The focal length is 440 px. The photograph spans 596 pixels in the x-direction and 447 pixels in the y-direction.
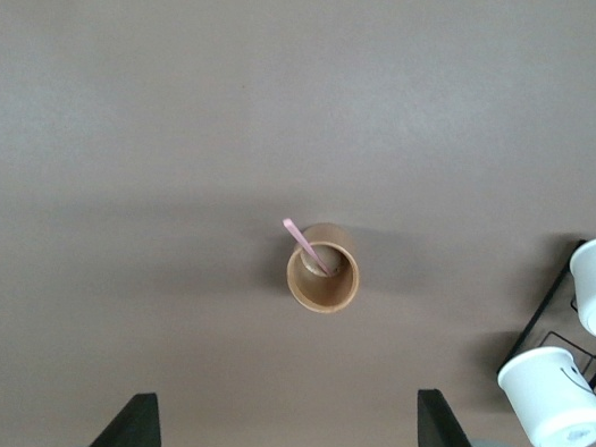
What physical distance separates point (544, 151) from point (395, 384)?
1.242ft

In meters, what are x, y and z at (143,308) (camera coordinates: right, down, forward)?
(-0.221, 0.122, 0.638)

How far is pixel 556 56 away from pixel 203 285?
0.547 metres

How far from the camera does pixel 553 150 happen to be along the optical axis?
549mm

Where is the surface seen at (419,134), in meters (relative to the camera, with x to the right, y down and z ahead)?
(0.156, -0.114, 0.561)

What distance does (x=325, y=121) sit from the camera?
1.866 ft

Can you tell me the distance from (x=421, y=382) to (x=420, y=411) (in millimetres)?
527

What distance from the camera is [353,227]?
0.590 metres

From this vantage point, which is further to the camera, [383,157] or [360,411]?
[360,411]

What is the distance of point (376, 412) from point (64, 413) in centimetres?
48.0

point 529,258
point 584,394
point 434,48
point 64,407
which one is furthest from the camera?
point 64,407

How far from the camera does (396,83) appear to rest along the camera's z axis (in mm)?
552

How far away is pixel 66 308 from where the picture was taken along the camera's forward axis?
0.649 m

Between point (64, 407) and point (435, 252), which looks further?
point (64, 407)

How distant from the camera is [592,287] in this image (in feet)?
1.487

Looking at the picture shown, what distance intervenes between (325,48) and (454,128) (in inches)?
7.58

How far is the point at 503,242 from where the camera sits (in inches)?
22.65

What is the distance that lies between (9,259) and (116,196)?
0.189m

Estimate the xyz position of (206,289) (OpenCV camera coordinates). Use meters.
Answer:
(-0.129, 0.094, 0.625)

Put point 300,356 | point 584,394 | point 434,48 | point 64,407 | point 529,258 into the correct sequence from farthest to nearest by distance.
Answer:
point 64,407 → point 300,356 → point 529,258 → point 434,48 → point 584,394

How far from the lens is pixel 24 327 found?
0.660 m

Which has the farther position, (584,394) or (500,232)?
(500,232)

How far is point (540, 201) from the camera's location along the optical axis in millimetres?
561
